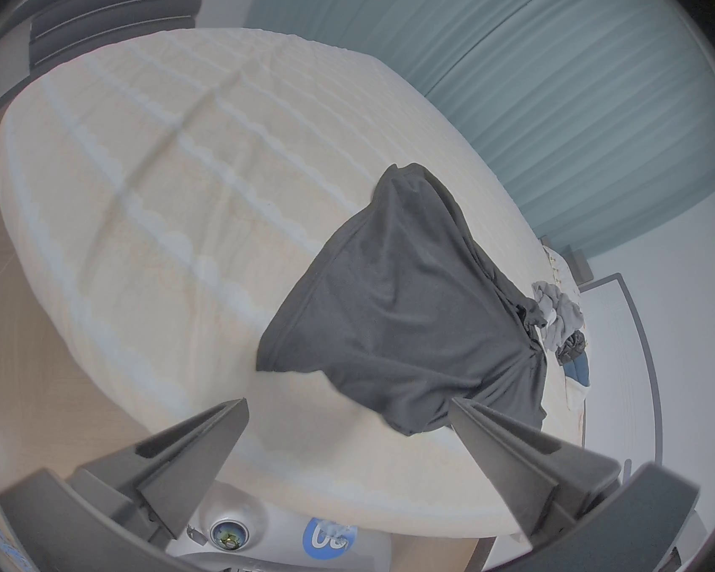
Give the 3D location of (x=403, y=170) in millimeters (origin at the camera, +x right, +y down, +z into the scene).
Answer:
(68, -170, 298)

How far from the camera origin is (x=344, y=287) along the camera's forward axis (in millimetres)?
173

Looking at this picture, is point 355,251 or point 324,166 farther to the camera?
point 324,166

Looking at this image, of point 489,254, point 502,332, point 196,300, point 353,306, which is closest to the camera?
point 196,300

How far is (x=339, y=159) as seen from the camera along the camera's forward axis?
0.248 m

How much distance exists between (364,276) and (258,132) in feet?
0.631

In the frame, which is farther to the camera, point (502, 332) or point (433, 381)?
point (502, 332)

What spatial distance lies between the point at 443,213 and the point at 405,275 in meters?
0.128

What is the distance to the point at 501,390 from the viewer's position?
0.888ft

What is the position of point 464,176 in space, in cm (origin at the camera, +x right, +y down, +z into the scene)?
(30.2, -31.0, 55.0)

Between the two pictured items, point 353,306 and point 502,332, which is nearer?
point 353,306

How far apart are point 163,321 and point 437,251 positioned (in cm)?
29.2

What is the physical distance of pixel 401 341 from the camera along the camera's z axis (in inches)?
7.49

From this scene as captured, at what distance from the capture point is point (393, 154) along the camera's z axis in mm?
337

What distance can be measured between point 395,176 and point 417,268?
0.119m

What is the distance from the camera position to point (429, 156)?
44.2 centimetres

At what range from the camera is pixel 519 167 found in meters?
1.135

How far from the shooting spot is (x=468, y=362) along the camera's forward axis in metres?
0.240

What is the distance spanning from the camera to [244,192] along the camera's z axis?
161 millimetres

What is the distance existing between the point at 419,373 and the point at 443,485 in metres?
0.128

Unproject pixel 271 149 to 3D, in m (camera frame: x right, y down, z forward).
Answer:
(-0.086, -0.141, 0.194)

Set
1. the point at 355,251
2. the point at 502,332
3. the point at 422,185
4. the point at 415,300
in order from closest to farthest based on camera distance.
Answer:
the point at 355,251, the point at 415,300, the point at 422,185, the point at 502,332

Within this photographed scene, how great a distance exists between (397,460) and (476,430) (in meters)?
0.128
